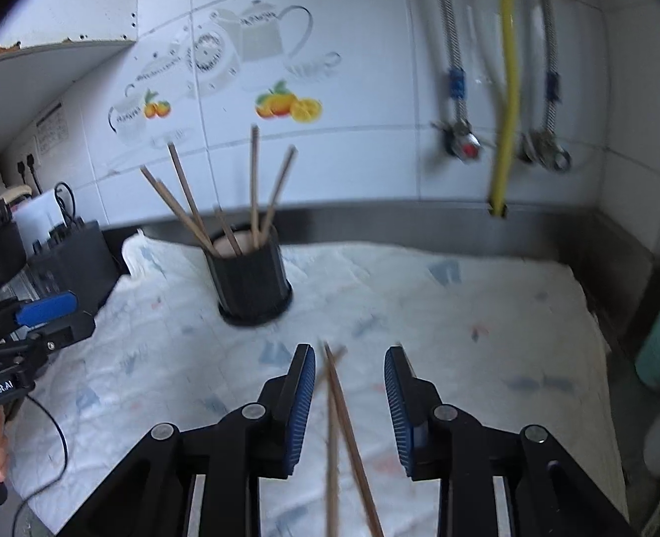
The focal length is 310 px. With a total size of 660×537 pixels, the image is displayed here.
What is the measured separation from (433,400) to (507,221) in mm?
405

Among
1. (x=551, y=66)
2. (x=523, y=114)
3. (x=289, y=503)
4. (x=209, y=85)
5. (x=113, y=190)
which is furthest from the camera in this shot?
(x=113, y=190)

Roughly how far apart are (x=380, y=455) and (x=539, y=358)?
21.0 centimetres

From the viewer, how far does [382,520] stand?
173mm

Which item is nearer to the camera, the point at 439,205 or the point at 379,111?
the point at 379,111

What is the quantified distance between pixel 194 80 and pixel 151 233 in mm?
299

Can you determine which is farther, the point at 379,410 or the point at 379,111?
the point at 379,111

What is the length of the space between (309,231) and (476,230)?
255mm

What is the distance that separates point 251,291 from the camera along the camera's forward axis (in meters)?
0.38

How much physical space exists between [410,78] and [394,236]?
0.23m

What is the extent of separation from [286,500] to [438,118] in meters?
0.47

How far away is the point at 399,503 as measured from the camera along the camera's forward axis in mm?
183

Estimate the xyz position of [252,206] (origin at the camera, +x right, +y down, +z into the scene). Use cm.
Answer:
(-9.1, -7.2, 34.5)

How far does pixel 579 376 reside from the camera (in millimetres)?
235

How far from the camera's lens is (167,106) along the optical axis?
0.42 metres

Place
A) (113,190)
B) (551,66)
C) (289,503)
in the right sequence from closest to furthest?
(289,503) → (551,66) → (113,190)

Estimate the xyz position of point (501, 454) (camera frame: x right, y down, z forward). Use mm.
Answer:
(43, 48, 58)

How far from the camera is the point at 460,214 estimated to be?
40.7 centimetres

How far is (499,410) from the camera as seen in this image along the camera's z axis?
0.785 feet

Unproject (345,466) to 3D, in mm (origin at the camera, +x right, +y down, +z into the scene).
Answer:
(11, 169, 222)

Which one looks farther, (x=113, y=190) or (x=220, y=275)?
(x=113, y=190)

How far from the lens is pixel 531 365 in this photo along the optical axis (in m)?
0.27

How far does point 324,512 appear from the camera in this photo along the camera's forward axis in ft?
0.61
